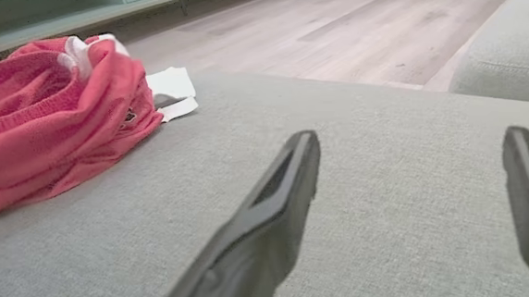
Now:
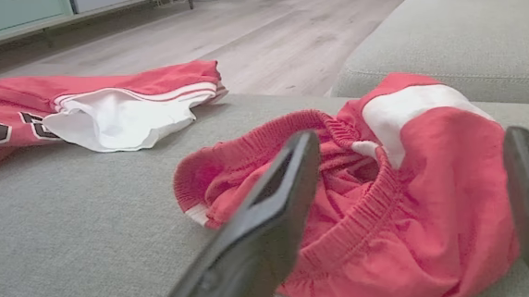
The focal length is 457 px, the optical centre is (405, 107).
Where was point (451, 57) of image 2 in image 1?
out of view
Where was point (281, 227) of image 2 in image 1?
on the gripper
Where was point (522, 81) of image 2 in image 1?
out of view
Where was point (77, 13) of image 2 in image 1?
out of view
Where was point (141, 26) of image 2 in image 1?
out of view
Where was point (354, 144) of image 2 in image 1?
out of view
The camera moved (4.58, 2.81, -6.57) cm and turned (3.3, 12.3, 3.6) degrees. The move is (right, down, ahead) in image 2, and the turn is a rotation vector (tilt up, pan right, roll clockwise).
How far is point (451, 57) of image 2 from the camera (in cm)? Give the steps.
In image 1: out of view, so can't triangulate
Depth ≈ 75.3 cm
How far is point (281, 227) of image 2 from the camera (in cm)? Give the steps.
In image 1: it moves with the camera, so can't triangulate
Depth ≈ 8.4 cm
